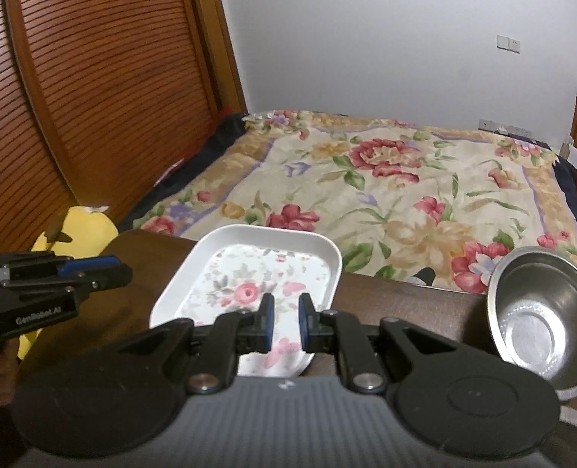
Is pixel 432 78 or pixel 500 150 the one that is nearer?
pixel 500 150

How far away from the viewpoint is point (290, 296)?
239 millimetres

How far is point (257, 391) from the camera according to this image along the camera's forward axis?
0.06 metres

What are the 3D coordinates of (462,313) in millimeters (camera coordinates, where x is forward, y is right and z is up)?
(195, 145, -66)

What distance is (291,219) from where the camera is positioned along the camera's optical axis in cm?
75.1

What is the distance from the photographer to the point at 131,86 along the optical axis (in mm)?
725

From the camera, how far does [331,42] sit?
1535mm

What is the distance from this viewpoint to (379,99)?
1691 millimetres

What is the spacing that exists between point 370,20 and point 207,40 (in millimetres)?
1089

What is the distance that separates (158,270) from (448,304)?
300 millimetres

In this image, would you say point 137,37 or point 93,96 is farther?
point 137,37

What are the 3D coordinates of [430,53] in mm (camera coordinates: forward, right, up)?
(1320, 898, 1137)

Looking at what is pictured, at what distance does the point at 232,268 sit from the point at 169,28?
103.3 cm

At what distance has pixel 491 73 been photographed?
1.20 meters

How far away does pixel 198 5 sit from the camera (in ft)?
2.67

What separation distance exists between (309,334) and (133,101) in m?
0.97

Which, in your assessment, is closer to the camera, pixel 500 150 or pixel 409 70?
pixel 500 150
